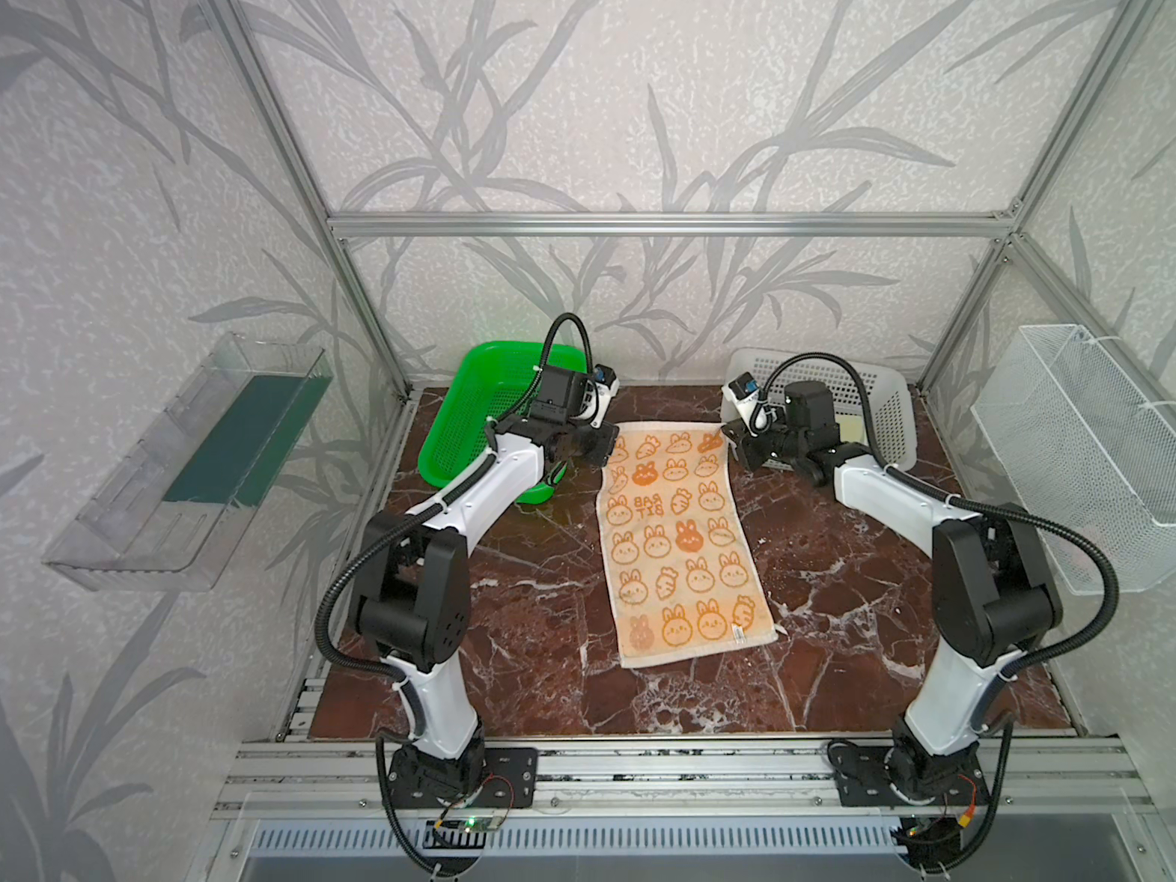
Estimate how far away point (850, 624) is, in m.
0.899
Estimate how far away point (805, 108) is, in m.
0.851
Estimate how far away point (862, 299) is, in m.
1.126
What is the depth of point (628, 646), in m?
0.869
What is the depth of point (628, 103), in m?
0.840
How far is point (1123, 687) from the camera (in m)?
0.766
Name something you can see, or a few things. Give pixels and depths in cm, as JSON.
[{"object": "aluminium frame crossbar", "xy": [1002, 227], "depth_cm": 96.4}]
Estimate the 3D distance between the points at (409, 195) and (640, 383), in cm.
59.6
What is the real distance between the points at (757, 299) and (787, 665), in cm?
69.0
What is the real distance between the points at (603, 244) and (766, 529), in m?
0.607
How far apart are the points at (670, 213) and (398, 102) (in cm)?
45.6
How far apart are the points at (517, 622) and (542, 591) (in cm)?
6.3
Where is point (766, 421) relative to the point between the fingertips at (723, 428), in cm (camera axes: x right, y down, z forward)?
4.9, -0.9, -10.9
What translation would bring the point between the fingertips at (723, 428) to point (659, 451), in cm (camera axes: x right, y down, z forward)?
-11.0, 4.1, 2.8
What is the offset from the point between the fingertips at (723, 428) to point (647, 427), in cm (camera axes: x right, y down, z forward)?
-13.0, -0.1, -0.2
